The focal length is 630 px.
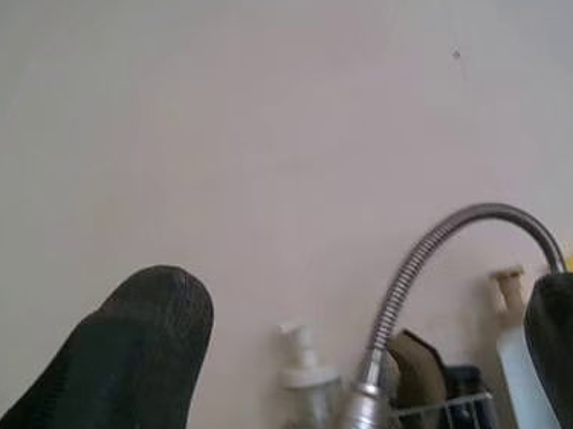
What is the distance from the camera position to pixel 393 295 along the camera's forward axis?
0.420 m

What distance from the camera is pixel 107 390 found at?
66mm

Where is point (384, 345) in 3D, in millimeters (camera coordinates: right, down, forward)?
(64, 86, 406)

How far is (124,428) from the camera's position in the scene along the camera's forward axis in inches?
2.62

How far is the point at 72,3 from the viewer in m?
0.824

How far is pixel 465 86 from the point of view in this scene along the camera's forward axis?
0.637 metres

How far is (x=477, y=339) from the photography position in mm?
579

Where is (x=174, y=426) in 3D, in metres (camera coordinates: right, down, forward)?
(-0.015, 0.029, 0.085)

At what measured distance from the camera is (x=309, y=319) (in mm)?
599

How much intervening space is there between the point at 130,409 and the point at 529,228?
1.521 feet

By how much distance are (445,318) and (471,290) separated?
0.036 metres

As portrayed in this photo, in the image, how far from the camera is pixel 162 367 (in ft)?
0.259

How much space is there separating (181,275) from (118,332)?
20 mm

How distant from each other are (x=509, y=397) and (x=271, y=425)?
0.223 meters

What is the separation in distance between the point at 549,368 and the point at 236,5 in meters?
0.731

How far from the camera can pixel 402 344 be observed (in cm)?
54.3

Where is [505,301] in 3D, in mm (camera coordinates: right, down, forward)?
(200, 80, 558)
